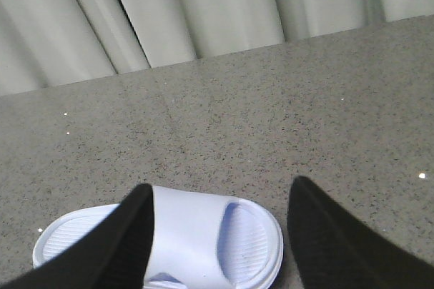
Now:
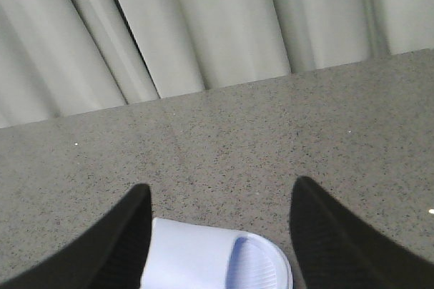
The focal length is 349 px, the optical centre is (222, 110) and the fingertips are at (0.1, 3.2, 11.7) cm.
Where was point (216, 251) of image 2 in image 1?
[208, 217]
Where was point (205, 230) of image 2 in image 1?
[197, 196]
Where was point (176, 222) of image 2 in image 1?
[168, 190]
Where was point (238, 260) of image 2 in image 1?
[229, 225]
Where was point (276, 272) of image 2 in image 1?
[266, 236]
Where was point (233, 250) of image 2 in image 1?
[224, 215]
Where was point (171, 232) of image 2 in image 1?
[163, 200]
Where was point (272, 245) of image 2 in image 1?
[263, 210]
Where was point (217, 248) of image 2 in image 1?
[209, 214]
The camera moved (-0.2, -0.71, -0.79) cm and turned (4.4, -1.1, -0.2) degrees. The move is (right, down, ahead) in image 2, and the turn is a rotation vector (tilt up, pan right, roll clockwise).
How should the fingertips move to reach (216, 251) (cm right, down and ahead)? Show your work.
Same point in image 1: (208, 217)
Lens distortion: small
With the camera's turn undone = (208, 217) rotated by (-4.4, 1.1, 0.2) degrees = (214, 247)
Disparity in y = 247 − 251 = -4 px, too small to triangulate
Depth by eye ≈ 29.7 cm
Right of the camera = (x − centre x) × depth / focal length = (216 − 222) × 29.7 / 349 = -0.5 cm
Down from the camera = (y − centre y) × depth / focal length = (251 − 110) × 29.7 / 349 = 12.0 cm
Offset = (right, down, depth) − fingertips = (-0.5, 12.0, 29.7) − (0.1, 3.2, 11.7) = (-0.6, 8.8, 18.0) cm
Between the fingers? no
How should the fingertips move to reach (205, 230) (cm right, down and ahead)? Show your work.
Same point in image 1: (197, 196)
Lens distortion: small
With the camera's turn undone = (197, 196) rotated by (-4.4, 1.1, 0.2) degrees = (203, 225)
Disparity in y = 225 − 230 = -5 px, too small to triangulate
Depth by eye ≈ 32.1 cm
Right of the camera = (x − centre x) × depth / focal length = (205 − 222) × 32.1 / 349 = -1.6 cm
Down from the camera = (y − centre y) × depth / focal length = (230 − 110) × 32.1 / 349 = 11.0 cm
Offset = (right, down, depth) − fingertips = (-1.6, 11.0, 32.1) − (0.1, 3.2, 11.7) = (-1.7, 7.8, 20.4) cm
Between the fingers? no
